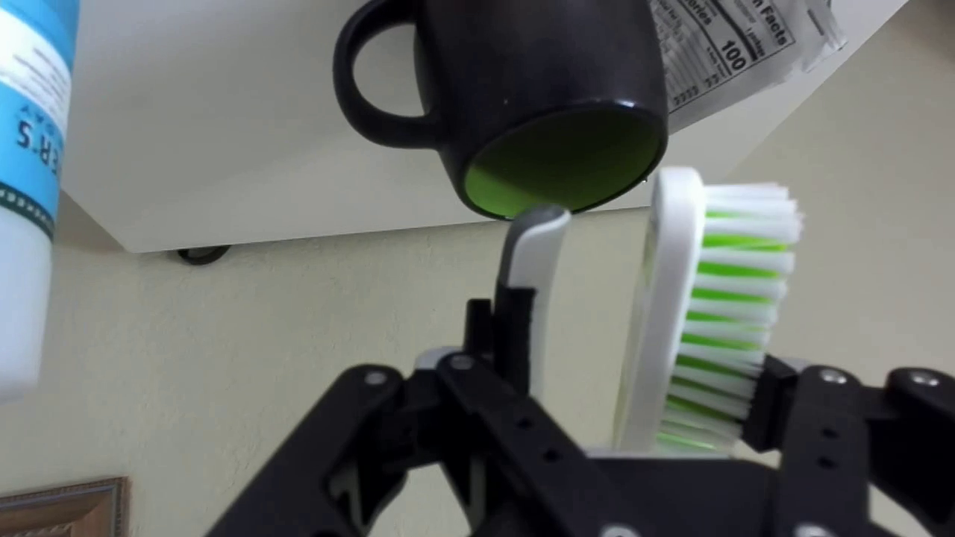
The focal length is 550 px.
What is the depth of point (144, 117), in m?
0.306
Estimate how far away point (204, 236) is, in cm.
44.1
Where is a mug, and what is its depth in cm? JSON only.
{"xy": [542, 124], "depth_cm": 19.4}
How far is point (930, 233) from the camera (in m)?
0.586
